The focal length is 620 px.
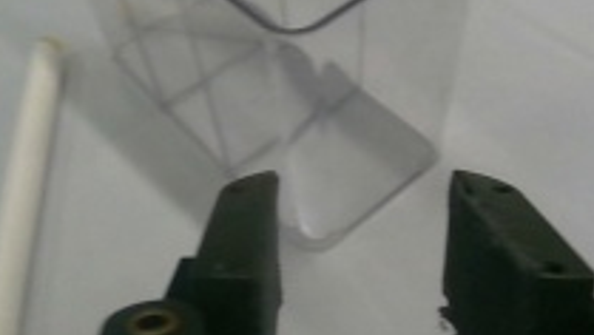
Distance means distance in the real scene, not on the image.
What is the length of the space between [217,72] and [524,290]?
0.104 meters

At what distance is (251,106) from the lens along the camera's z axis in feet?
0.495

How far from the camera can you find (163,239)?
0.192m

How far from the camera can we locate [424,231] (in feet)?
0.610

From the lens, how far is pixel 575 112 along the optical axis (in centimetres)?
20.9

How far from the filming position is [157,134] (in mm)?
220

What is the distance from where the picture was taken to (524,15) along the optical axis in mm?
241

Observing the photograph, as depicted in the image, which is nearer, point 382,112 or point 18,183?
point 382,112

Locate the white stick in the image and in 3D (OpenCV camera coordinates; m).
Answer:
[12,234], at (-0.088, 0.021, 0.191)

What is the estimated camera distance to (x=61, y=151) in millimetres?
219

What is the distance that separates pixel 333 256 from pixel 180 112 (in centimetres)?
7.3

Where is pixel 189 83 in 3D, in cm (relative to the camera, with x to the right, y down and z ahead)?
(-3.2, -2.5, 18.4)

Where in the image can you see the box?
[277,7]

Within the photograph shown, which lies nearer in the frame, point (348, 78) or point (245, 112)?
point (348, 78)

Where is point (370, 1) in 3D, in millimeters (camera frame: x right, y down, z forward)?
(15, -33, 124)

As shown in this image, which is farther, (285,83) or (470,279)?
(285,83)

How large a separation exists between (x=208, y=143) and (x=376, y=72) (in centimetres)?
8.2

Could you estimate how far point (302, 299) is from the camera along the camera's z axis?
0.577 feet

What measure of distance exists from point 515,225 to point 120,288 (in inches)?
5.19
